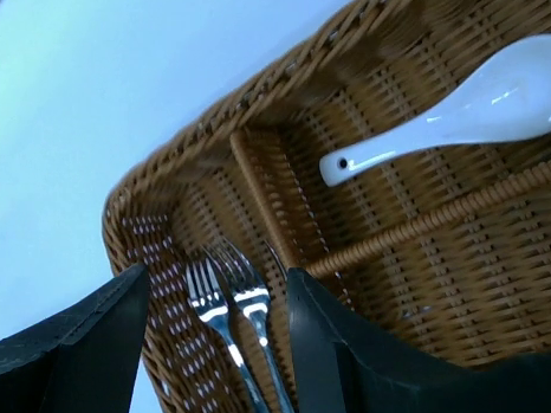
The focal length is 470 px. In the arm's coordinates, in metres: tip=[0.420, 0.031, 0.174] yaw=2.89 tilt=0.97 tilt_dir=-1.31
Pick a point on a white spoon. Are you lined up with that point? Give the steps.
White spoon: at (532, 86)
Where the gripper would land if it went straight down: (339, 244)
Offset right in the picture ≈ 0.077 m
Offset up in the picture ≈ 0.071 m
Picture right, in the arm's axes = (cos(yaw), sin(yaw)) = (cos(2.89), sin(2.89)) = (-0.969, 0.249)
Picture up, in the arm's axes = (-sin(yaw), cos(yaw)) = (-0.249, -0.969)
Move = offset right × picture right + offset up × picture up = 0.077 × (-0.969, 0.249) + 0.071 × (-0.249, -0.969) = (-0.092, -0.050) m
Target = tip + move = (0.420, 0.031) + (-0.092, -0.050) = (0.328, -0.019) m
Distance to move = √((-0.092)² + (-0.050)²) = 0.105 m
Lined up (within 0.02 m)? 0.105 ≥ 0.02, so no
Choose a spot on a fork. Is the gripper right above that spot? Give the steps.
Fork: at (206, 296)
Where the gripper would land if it went straight down: (339, 244)
Offset right in the picture ≈ -0.110 m
Offset up in the picture ≈ -0.049 m
Picture right, in the arm's axes = (cos(yaw), sin(yaw)) = (cos(2.89), sin(2.89)) = (-0.969, 0.249)
Picture up, in the arm's axes = (-sin(yaw), cos(yaw)) = (-0.249, -0.969)
Move = offset right × picture right + offset up × picture up = -0.110 × (-0.969, 0.249) + (-0.049) × (-0.249, -0.969) = (0.119, 0.020) m
Target = tip + move = (0.420, 0.031) + (0.119, 0.020) = (0.539, 0.051) m
Distance to move = √(0.119² + 0.020²) = 0.121 m
Lined up (within 0.02 m)? 0.121 ≥ 0.02, so no
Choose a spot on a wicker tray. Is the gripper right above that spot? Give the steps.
Wicker tray: at (466, 249)
Where the gripper would land if it went straight down: (339, 244)
Offset right in the picture ≈ 0.049 m
Offset up in the picture ≈ -0.004 m
Picture right, in the arm's axes = (cos(yaw), sin(yaw)) = (cos(2.89), sin(2.89)) = (-0.969, 0.249)
Picture up, in the arm's axes = (-sin(yaw), cos(yaw)) = (-0.249, -0.969)
Move = offset right × picture right + offset up × picture up = 0.049 × (-0.969, 0.249) + (-0.004) × (-0.249, -0.969) = (-0.046, 0.016) m
Target = tip + move = (0.420, 0.031) + (-0.046, 0.016) = (0.374, 0.047) m
Distance to move = √((-0.046)² + 0.016²) = 0.049 m
Lined up (within 0.02 m)? 0.049 ≥ 0.02, so no
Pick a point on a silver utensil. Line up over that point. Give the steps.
Silver utensil: at (248, 288)
Where the gripper would land if it went straight down: (339, 244)
Offset right in the picture ≈ -0.081 m
Offset up in the picture ≈ -0.041 m
Picture right, in the arm's axes = (cos(yaw), sin(yaw)) = (cos(2.89), sin(2.89)) = (-0.969, 0.249)
Picture up, in the arm's axes = (-sin(yaw), cos(yaw)) = (-0.249, -0.969)
Move = offset right × picture right + offset up × picture up = -0.081 × (-0.969, 0.249) + (-0.041) × (-0.249, -0.969) = (0.089, 0.020) m
Target = tip + move = (0.420, 0.031) + (0.089, 0.020) = (0.509, 0.051) m
Distance to move = √(0.089² + 0.020²) = 0.091 m
Lined up before moving (within 0.02 m)? 0.091 ≥ 0.02, so no
